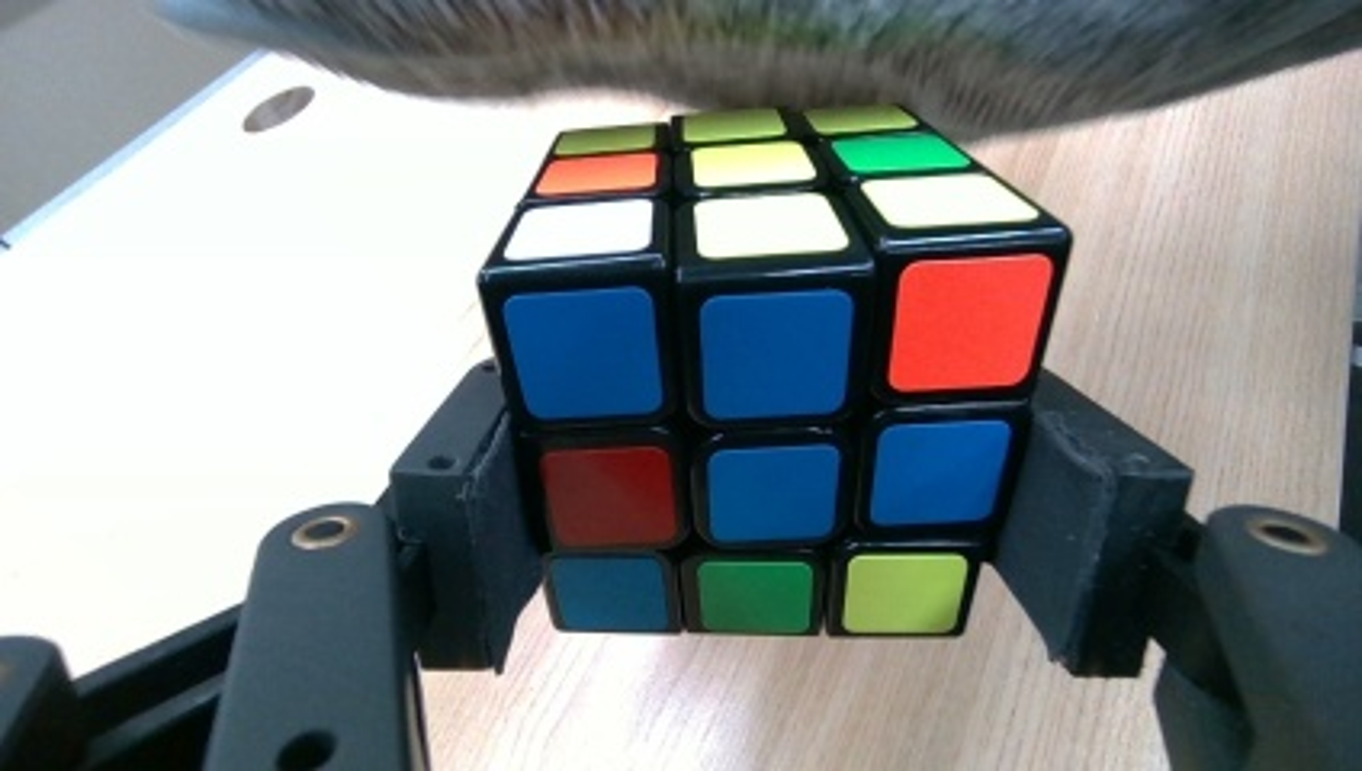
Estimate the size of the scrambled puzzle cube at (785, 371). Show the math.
Physical size: about 5.8 cm
Opposite edges: (502, 371), (1035, 371)
Size in the image = 1035 - 502 = 533 px
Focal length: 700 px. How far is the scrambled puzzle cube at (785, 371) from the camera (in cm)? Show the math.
Distance from the camera = focal length * physical size / size in the image = 700 * 5.8 / 533 = 7.6 cm
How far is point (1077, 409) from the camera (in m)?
0.081
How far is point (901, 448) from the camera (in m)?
0.081
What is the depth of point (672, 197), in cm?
8.7
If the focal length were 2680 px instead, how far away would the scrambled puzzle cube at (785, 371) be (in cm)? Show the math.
Distance from the camera = focal length * physical size / size in the image = 2680 * 5.8 / 533 = 29.2 cm
